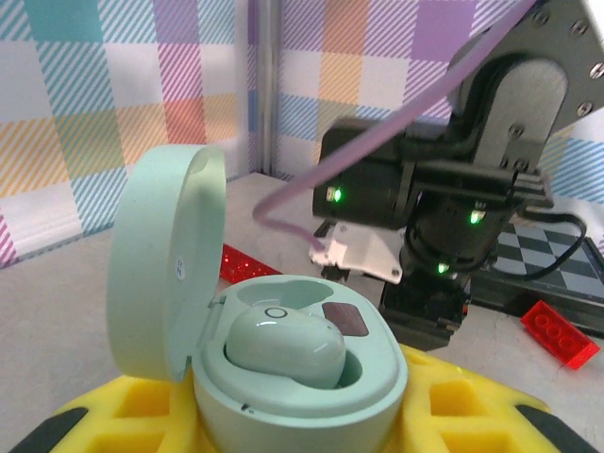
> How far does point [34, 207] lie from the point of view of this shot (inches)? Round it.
19 inches or so.
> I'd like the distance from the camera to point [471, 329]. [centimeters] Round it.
About 40 centimeters.
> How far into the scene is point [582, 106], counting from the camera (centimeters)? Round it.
Depth: 18 centimeters.
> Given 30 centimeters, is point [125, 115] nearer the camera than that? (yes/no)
No.
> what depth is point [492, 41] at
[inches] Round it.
The camera is 7 inches from point [492, 41].
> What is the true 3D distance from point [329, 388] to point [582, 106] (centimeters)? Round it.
20 centimeters or so.
